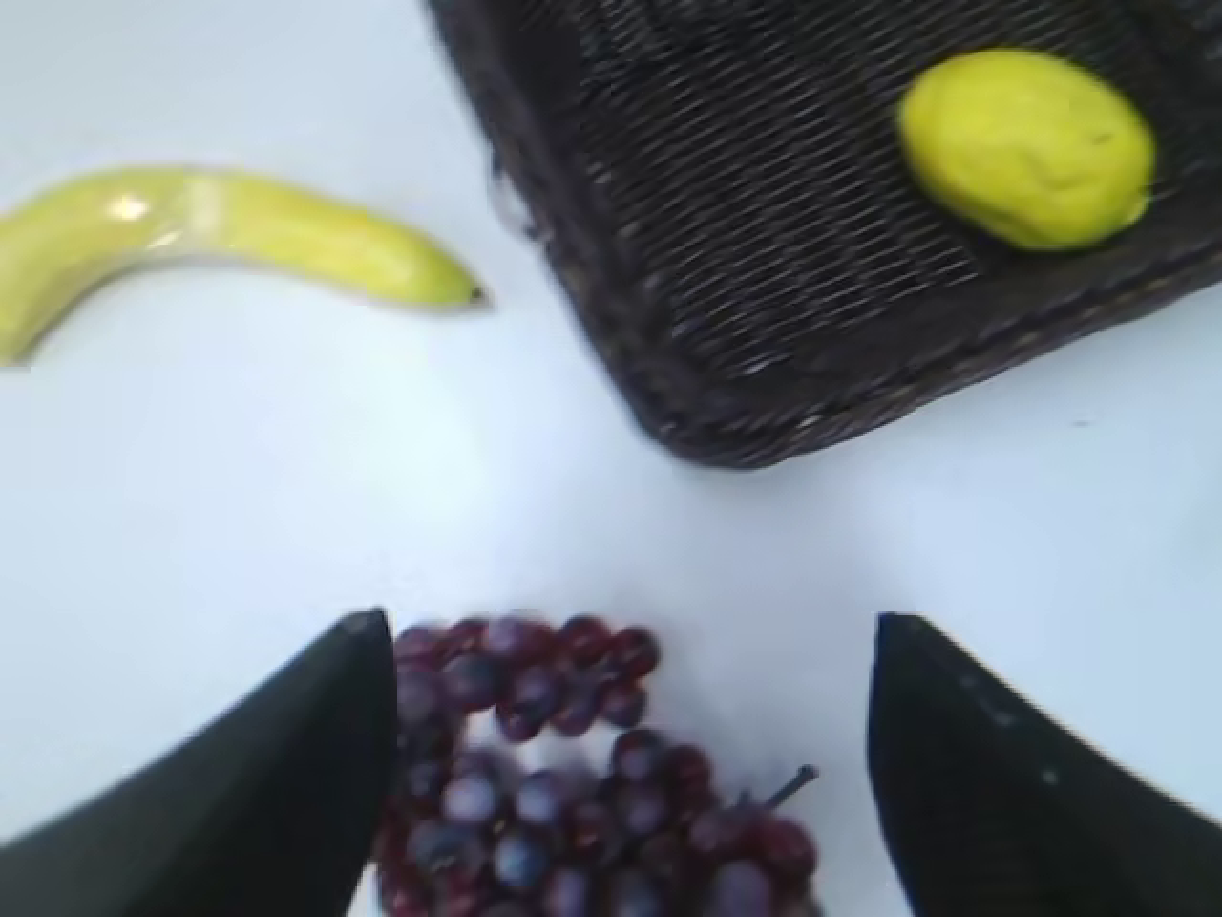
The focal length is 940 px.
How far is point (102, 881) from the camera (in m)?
0.064
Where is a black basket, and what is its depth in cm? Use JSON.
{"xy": [774, 295], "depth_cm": 34.6}
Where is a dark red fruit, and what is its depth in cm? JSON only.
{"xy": [583, 639], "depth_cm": 32.5}
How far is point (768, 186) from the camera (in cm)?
35.4
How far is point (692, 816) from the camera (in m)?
0.295
